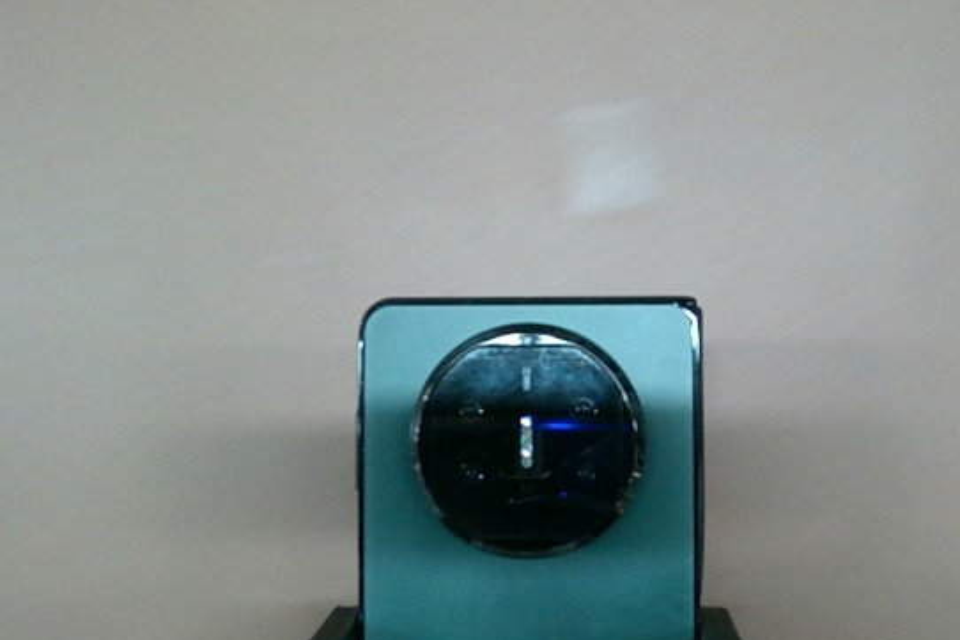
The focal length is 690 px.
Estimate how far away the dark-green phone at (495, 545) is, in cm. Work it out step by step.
True size ~ 6.8 cm
Opposite edges: (360, 545), (700, 545)
Apparent size = 700 - 360 = 340 px
Distance = focal length * true size / apparent size = 690 * 6.8 / 340 = 13.8 cm
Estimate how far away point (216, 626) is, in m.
0.205
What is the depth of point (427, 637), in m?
0.135
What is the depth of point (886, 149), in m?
0.202
